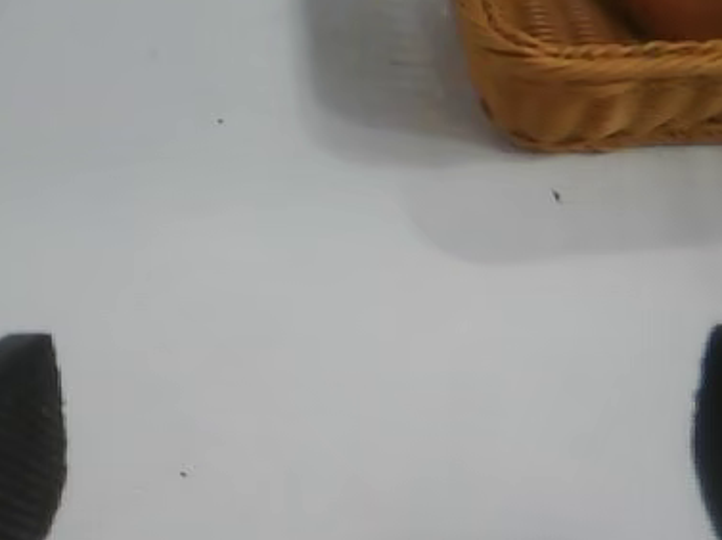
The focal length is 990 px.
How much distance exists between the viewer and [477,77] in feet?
1.43

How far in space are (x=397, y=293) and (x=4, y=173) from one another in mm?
185

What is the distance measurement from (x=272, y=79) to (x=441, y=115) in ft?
0.28

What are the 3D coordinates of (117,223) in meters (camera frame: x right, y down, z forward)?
(-0.106, -0.021, 0.436)

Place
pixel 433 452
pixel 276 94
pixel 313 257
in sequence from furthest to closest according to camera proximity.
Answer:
pixel 276 94
pixel 313 257
pixel 433 452

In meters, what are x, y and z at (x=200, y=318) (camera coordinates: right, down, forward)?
(-0.066, 0.020, 0.411)

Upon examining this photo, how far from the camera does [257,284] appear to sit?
1.382 feet

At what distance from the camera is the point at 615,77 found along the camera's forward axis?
39.4 centimetres

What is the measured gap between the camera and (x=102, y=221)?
1.430 feet

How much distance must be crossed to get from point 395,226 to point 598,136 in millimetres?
105

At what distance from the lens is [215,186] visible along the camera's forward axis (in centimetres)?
45.0

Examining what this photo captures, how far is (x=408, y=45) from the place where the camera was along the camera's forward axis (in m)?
0.51

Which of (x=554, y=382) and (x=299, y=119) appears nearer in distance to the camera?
(x=554, y=382)

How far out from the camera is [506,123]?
0.45 m

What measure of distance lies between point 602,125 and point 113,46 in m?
0.24

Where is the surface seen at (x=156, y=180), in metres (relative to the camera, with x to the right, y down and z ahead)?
(-0.093, -0.041, 0.450)

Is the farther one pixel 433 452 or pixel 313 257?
pixel 313 257

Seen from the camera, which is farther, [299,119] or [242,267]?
[299,119]

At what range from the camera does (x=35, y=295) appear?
41.4 centimetres

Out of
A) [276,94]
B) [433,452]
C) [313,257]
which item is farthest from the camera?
[276,94]

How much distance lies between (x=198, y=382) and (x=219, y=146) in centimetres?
12.3

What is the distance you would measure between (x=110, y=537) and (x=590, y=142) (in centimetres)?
26.9

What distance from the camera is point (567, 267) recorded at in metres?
0.43
